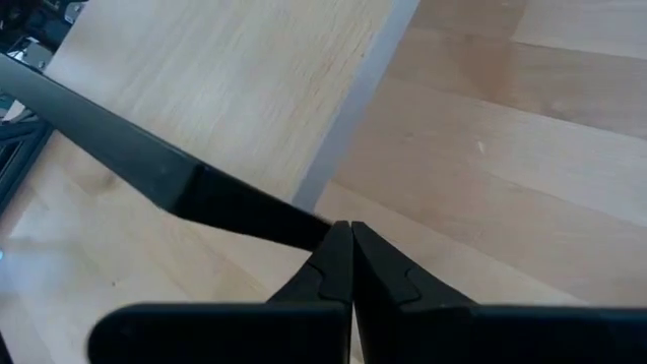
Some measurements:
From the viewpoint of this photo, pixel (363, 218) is 23 centimetres away.
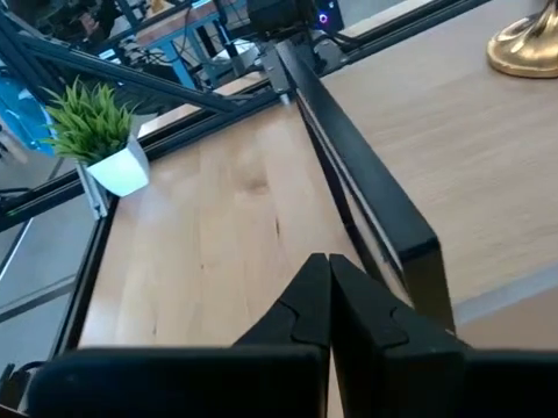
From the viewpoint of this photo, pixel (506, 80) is 18 centimetres away.
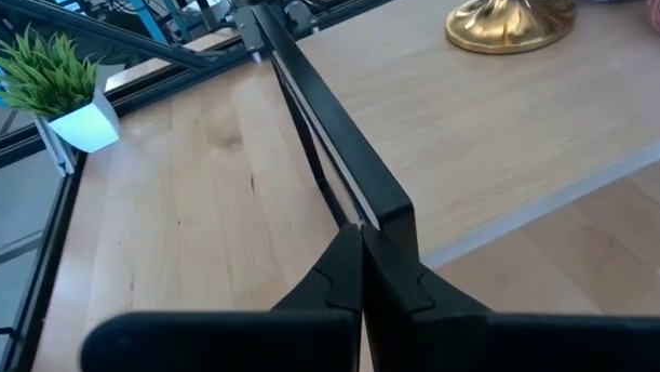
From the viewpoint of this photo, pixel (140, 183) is 44 centimetres away.
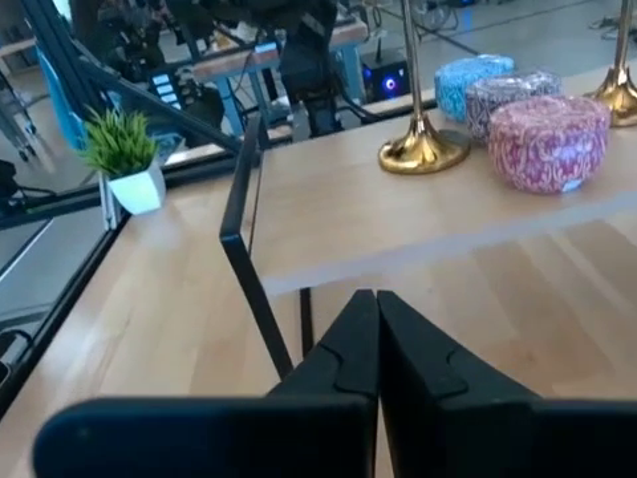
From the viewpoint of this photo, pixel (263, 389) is 36 centimetres away.
